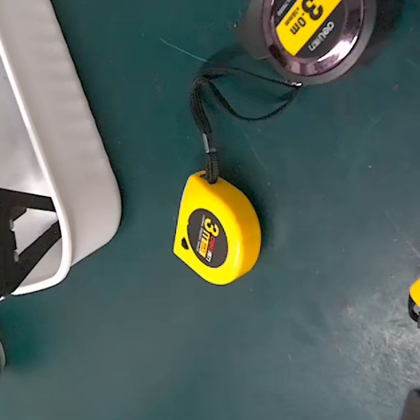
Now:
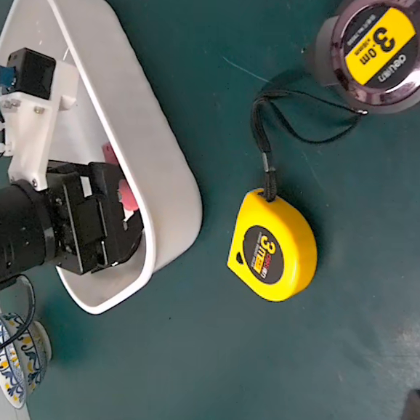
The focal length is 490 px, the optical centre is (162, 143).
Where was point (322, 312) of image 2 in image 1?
[269, 293]
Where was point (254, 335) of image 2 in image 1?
[204, 321]
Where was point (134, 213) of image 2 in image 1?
moved
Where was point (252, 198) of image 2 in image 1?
[194, 180]
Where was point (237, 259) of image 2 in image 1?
[182, 244]
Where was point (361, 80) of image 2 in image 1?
[292, 50]
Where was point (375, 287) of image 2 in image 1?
[318, 262]
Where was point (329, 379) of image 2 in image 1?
[279, 359]
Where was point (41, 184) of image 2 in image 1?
moved
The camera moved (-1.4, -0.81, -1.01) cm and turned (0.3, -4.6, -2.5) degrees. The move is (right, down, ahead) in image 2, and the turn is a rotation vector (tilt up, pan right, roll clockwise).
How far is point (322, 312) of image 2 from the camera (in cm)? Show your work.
Same point in image 1: (269, 293)
Lens distortion: small, but non-square pixels can throw off triangulation
Estimated depth ~ 30.9 cm
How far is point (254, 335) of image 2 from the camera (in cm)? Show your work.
Same point in image 1: (204, 321)
Lens distortion: small, but non-square pixels can throw off triangulation
Estimated depth ~ 35.7 cm
